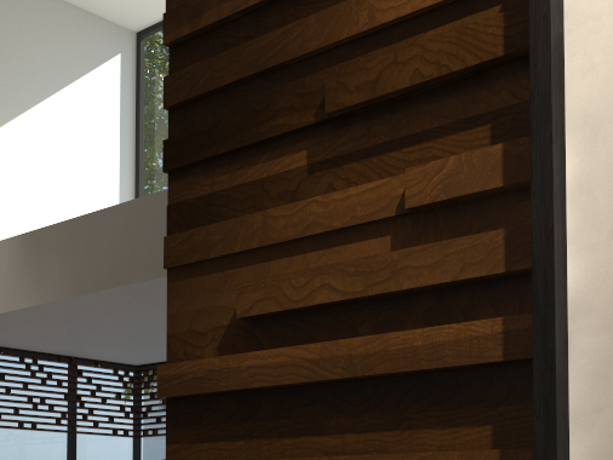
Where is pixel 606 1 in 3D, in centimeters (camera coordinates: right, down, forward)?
(29, -22, 112)

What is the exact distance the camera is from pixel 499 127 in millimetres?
1204

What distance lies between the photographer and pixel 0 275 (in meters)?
7.00

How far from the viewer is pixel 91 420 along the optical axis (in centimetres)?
881

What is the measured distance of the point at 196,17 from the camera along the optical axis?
1553mm

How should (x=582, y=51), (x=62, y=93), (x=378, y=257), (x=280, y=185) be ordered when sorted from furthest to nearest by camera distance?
(x=62, y=93), (x=280, y=185), (x=378, y=257), (x=582, y=51)

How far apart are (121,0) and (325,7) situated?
28.2ft

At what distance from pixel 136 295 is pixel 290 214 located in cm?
518

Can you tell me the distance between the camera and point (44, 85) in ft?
30.5

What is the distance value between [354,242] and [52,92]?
27.7ft

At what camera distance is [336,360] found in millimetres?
1261

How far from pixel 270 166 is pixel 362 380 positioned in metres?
0.33

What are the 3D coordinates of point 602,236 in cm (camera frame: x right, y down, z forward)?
(29, 1, 106)

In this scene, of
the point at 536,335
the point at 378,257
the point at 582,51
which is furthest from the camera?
the point at 378,257

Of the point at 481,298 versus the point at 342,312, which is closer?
the point at 481,298

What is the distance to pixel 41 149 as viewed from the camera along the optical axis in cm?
913

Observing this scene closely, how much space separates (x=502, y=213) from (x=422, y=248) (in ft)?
0.31

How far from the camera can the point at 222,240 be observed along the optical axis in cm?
144

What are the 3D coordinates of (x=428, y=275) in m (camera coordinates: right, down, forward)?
(0.14, 0.05, 1.20)

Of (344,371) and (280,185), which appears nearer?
(344,371)

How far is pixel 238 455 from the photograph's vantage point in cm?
136

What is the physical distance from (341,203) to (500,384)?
0.32 metres

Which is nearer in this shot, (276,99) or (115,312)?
(276,99)
